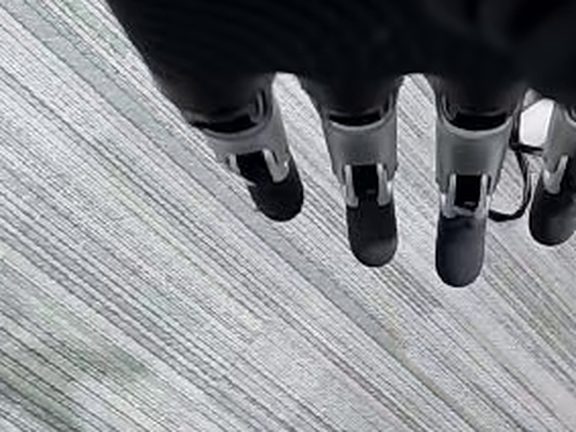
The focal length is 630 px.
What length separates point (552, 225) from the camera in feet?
0.49

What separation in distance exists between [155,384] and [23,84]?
289mm

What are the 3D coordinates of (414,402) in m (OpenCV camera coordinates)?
(0.144, 0.219, 0.725)

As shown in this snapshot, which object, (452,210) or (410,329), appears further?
(410,329)

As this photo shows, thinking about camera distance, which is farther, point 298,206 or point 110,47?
point 110,47

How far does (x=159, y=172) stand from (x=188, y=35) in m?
0.60

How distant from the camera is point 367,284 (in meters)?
0.73

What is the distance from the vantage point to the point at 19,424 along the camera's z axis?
0.60 meters

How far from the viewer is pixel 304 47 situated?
9.0cm

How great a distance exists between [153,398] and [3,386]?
120 millimetres

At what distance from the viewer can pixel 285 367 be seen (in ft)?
2.24

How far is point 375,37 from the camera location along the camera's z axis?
0.274ft

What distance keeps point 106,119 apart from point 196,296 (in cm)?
18.1

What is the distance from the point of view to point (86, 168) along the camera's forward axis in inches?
26.15

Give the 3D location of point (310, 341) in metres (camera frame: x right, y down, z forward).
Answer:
(0.022, 0.136, 0.697)

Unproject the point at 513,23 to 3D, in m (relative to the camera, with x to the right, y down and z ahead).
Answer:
(0.020, -0.017, 0.058)

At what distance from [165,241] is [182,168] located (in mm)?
76

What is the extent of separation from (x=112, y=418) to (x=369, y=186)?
1.765ft

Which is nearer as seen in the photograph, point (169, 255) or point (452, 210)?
point (452, 210)

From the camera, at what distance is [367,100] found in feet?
0.38

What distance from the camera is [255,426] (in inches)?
26.00
